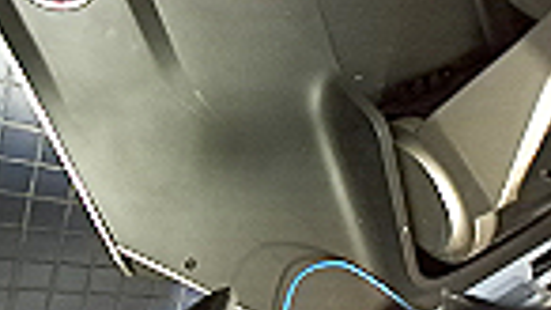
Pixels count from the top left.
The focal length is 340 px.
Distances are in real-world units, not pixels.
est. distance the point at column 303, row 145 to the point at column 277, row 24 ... 9.6 cm
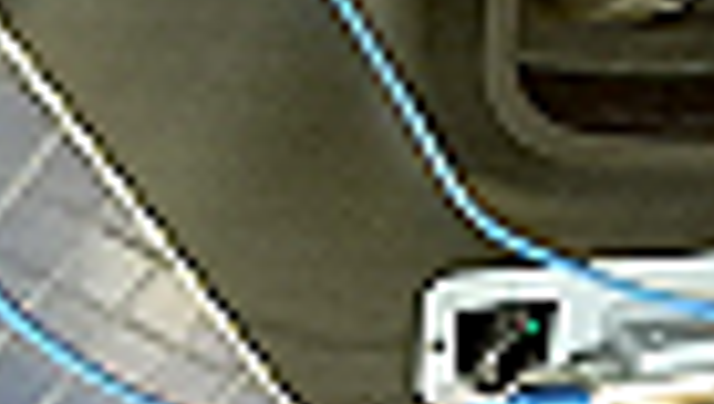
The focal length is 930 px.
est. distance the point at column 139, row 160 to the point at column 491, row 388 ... 13.5 cm
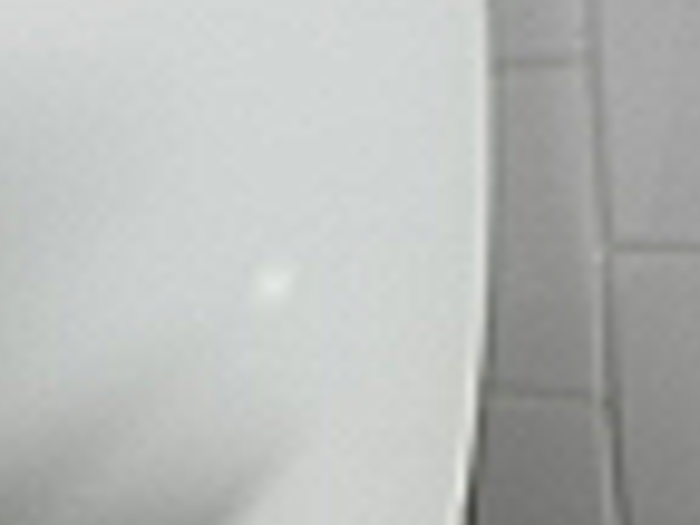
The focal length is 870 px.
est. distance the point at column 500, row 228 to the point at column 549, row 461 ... 12.8 cm
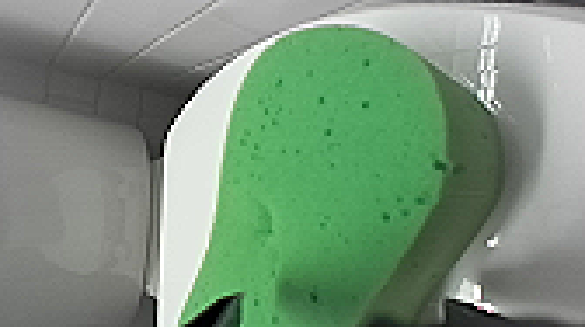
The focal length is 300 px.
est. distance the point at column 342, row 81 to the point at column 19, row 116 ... 44.4 cm
